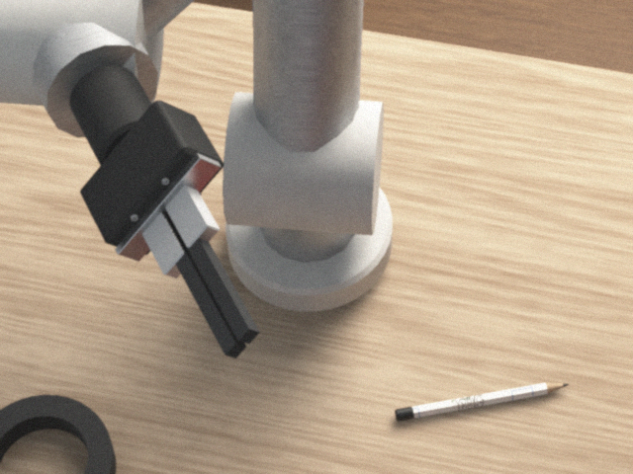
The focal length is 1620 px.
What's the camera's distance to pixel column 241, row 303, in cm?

101

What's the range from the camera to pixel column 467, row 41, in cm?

251

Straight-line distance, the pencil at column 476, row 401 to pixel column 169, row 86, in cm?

43

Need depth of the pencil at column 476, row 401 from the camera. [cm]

132

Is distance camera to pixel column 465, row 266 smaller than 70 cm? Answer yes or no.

No

